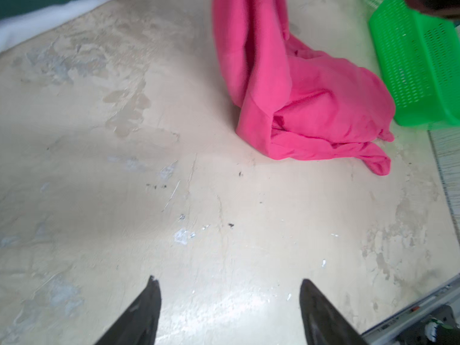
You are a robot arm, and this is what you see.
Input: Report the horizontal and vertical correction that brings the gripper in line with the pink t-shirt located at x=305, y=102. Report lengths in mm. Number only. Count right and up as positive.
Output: 114, 43
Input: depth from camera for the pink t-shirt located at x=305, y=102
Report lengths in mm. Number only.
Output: 298
